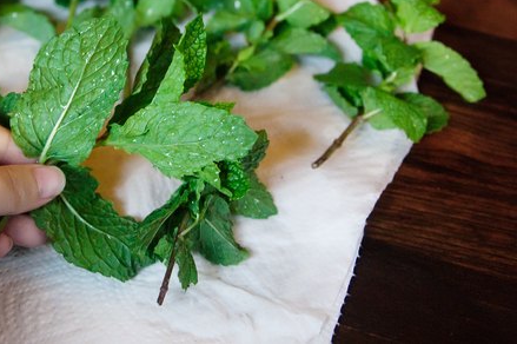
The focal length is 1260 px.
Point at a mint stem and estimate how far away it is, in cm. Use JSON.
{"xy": [171, 262], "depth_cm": 56.0}
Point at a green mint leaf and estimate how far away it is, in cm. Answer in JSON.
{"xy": [183, 137], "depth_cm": 54.3}
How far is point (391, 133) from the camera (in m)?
0.638
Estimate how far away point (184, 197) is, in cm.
55.9
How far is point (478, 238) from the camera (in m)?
0.601
